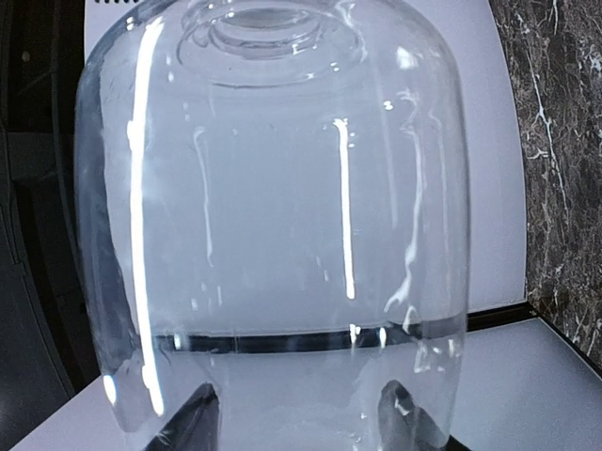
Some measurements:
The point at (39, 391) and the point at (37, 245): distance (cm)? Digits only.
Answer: 106.2
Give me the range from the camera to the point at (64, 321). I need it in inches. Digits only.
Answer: 81.5
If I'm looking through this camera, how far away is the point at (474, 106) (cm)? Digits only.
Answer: 50.6
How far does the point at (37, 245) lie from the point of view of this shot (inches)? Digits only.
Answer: 73.8
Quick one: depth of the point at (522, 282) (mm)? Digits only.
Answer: 550
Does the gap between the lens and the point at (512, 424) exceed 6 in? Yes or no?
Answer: Yes
